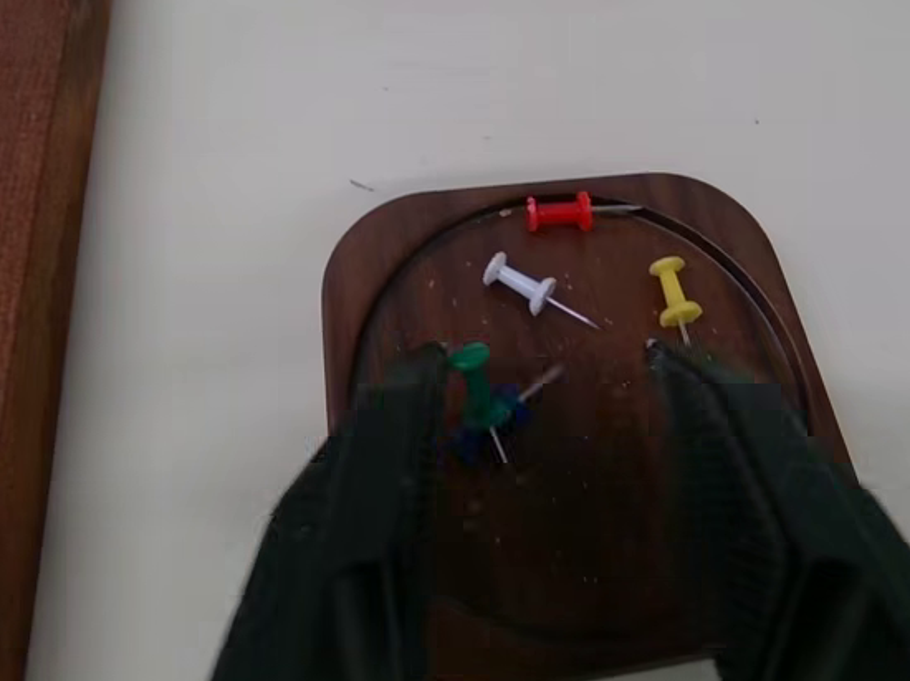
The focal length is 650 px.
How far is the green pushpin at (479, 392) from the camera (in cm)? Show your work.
Actual size ≈ 2.3 cm
Opposite edges: (464, 345), (502, 460)
Size in the image = √((502 - 464)² + (460 - 345)²) = 121 px
Depth = focal length · actual size / size in the image = 650 · 2.3 / 121 = 12.4 cm
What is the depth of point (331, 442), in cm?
7.2
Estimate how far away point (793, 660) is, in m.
0.062
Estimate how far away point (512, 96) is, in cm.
16.7
